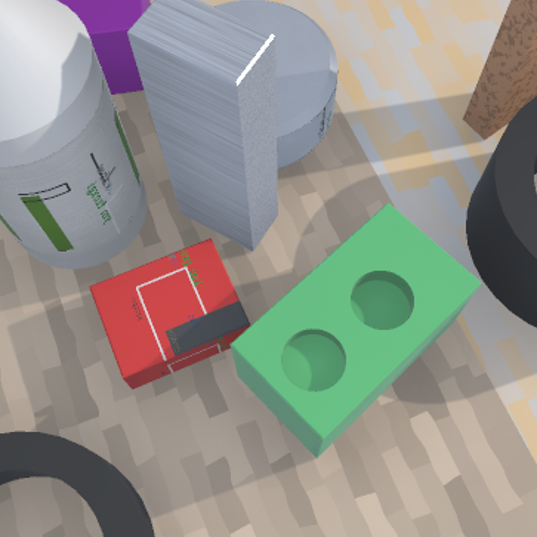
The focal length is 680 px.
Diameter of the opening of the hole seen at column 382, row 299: 2.5 centimetres
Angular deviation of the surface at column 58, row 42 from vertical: 34°
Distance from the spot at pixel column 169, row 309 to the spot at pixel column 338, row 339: 7.7 centimetres
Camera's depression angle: 66°
